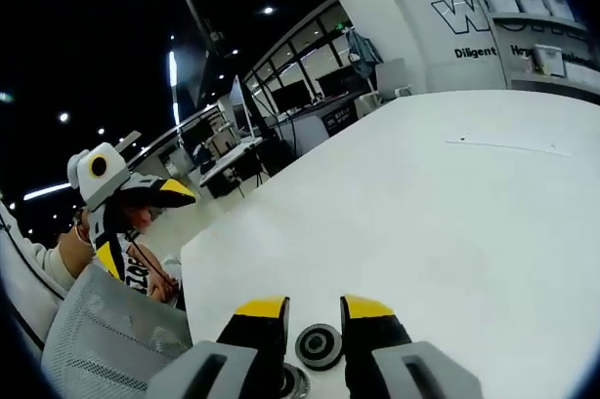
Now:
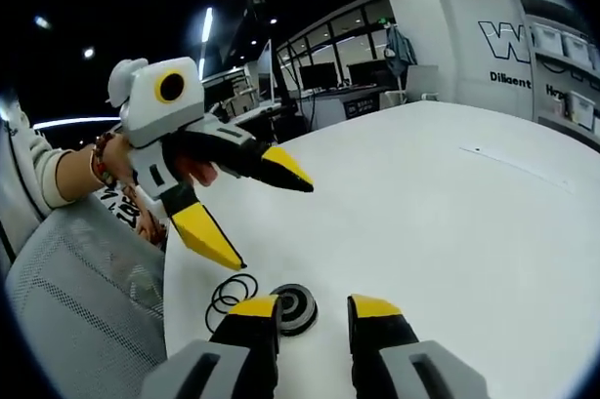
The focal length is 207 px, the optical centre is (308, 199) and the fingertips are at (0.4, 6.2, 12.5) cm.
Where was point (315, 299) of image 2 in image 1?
[340, 335]
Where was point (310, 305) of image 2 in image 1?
[337, 342]
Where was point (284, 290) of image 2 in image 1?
[313, 330]
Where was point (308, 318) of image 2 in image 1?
[337, 354]
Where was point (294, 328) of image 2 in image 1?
[326, 365]
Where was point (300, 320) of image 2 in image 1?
[330, 357]
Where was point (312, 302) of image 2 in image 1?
[338, 339]
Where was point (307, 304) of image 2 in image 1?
[334, 342]
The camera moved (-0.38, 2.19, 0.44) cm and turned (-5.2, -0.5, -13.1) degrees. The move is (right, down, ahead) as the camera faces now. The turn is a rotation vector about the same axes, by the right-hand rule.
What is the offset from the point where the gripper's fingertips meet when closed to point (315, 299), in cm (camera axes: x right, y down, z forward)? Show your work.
Match in image 1: (340, 335)
Lens distortion: too large to triangulate
Depth by eye: about 16.5 cm
Right of the camera: about 0.6 cm
Down from the camera: about 8.8 cm
Offset = (right, down, depth) - fingertips = (0.6, 8.8, 16.5) - (0.4, 6.2, 12.5) = (0.2, 2.6, 4.0) cm
Between the fingers? no
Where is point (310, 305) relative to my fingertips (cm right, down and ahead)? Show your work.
Match in image 1: (337, 342)
Lens distortion: too large to triangulate
Depth by eye: about 14.3 cm
Right of the camera: about 0.1 cm
Down from the camera: about 8.1 cm
Offset = (right, down, depth) - fingertips = (0.1, 8.1, 14.3) - (0.4, 6.2, 12.5) = (-0.3, 1.9, 1.8) cm
Between the fingers? no
